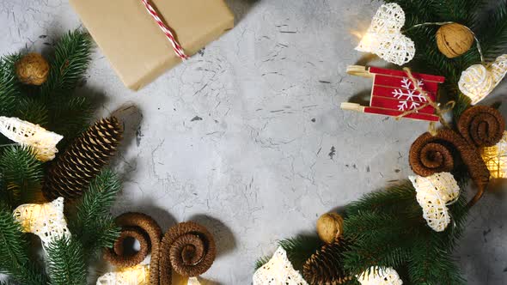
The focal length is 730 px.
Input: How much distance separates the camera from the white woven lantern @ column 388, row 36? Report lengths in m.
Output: Measured from the camera, the white woven lantern @ column 388, row 36 is 0.705 m away.
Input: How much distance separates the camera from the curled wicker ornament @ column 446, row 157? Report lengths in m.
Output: Measured from the camera, the curled wicker ornament @ column 446, row 157 is 0.699 m away.
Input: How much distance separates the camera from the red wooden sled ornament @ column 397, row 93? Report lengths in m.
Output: Measured from the camera, the red wooden sled ornament @ column 397, row 93 is 0.719 m away.
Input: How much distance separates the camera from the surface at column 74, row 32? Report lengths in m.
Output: Measured from the camera, the surface at column 74, row 32 is 0.736 m away.
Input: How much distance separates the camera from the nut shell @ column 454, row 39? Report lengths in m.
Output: Measured from the camera, the nut shell @ column 454, row 39 is 0.683 m away.
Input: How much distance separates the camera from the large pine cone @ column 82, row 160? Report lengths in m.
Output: Measured from the camera, the large pine cone @ column 82, row 160 is 0.716 m away.
